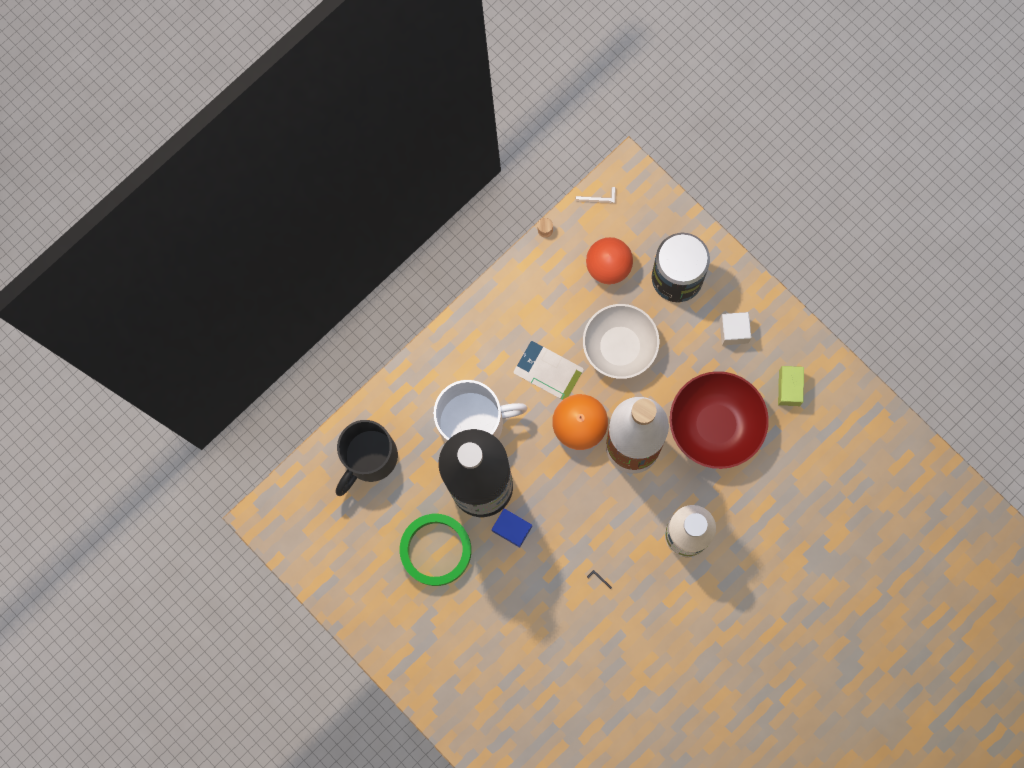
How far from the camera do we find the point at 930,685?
217.1 cm

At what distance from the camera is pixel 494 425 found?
2.25 m

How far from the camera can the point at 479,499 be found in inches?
79.60

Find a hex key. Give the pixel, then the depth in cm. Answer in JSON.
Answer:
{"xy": [599, 199], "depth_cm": 230.5}

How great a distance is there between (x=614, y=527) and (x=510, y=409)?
0.22 meters

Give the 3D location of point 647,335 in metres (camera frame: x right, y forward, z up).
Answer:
(0.192, 2.257, 0.069)

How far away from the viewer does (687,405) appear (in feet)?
7.34

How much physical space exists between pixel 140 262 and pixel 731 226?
1.39 meters

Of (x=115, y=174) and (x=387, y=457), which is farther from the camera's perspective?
(x=115, y=174)

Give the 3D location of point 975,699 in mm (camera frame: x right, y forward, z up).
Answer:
(629, 2166, -428)

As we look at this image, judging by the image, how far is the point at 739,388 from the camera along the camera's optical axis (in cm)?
223.0

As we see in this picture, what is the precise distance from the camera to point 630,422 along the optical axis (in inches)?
78.70

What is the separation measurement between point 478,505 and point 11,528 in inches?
56.18

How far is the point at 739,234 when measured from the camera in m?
3.21

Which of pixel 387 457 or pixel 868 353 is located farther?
pixel 868 353

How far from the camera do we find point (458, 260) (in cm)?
322.1

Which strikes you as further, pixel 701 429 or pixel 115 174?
pixel 115 174

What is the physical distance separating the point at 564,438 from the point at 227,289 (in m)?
0.69
